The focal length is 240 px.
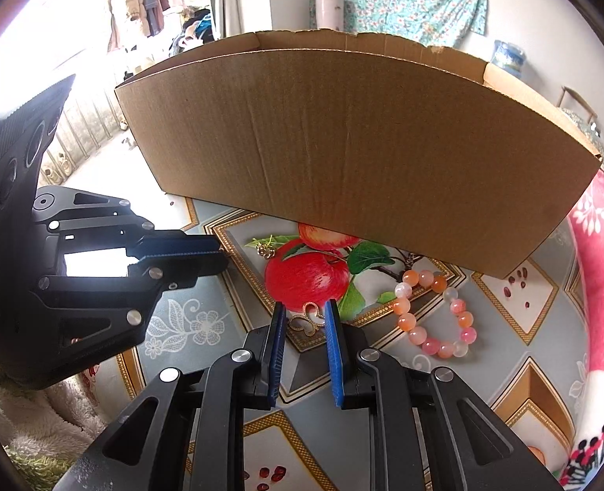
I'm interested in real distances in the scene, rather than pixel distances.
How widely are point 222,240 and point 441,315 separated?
150 millimetres

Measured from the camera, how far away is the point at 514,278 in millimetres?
128

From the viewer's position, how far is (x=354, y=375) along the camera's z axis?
68 mm

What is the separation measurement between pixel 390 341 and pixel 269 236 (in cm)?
10.0

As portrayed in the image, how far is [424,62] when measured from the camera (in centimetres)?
17.9

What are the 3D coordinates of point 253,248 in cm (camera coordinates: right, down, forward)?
(-3.2, 0.2, 15.6)

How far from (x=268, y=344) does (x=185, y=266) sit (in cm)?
6.5

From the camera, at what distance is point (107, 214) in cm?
11.3

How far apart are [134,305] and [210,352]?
4.8cm

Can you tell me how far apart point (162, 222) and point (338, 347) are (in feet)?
0.574

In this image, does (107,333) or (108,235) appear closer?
(107,333)

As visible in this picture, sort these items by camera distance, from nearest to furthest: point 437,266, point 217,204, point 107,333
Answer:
point 107,333 → point 437,266 → point 217,204

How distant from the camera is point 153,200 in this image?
0.648ft

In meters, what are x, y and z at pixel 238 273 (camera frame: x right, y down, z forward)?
(-0.040, 0.018, 0.147)

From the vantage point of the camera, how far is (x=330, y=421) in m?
0.093

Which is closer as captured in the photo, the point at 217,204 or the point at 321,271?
the point at 321,271

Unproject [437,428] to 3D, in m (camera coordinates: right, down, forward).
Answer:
(0.037, 0.050, 0.044)

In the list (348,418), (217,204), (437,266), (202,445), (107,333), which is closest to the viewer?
(202,445)

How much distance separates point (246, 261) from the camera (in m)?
0.151

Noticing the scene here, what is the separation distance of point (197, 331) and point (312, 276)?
75 millimetres

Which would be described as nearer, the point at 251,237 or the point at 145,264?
the point at 145,264

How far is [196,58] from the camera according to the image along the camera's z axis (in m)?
0.157

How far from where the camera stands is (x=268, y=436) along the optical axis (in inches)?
3.48
